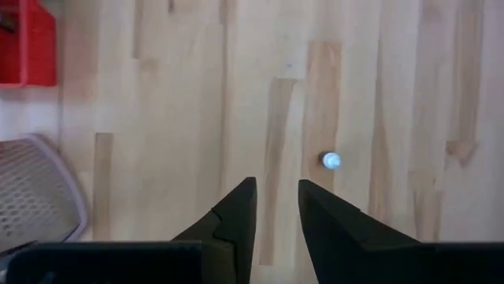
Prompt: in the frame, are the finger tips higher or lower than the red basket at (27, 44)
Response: lower

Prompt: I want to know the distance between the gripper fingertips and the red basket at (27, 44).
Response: 32.7 cm

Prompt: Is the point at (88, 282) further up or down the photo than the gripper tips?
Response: down

